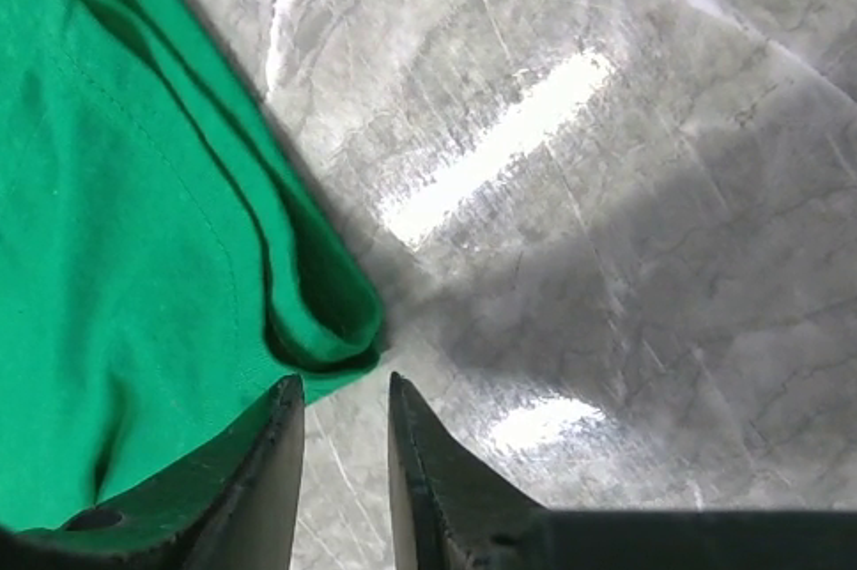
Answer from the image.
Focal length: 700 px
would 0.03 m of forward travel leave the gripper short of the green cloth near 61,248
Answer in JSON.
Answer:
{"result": true}
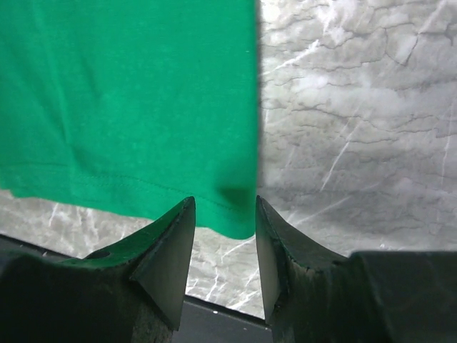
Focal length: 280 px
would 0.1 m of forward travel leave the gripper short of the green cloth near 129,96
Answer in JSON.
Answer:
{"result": false}
